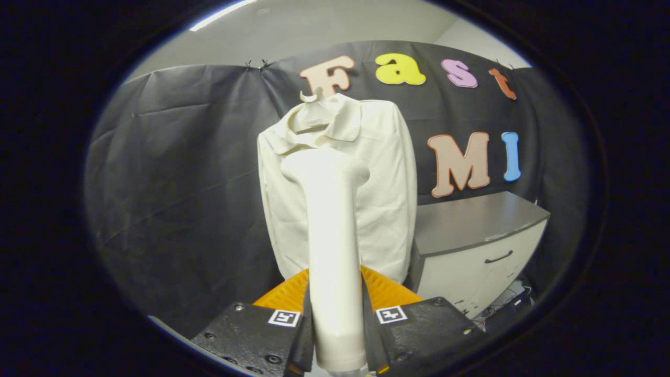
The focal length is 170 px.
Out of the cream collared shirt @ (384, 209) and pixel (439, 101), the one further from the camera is pixel (439, 101).
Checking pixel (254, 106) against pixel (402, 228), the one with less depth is pixel (402, 228).
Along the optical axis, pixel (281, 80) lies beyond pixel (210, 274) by 24.9 cm.
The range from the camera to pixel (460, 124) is 56.7 cm.
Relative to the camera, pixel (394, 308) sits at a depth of 6.5 cm.
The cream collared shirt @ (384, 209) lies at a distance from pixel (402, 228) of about 6.8 cm.
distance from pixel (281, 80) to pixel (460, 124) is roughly 91.6 cm
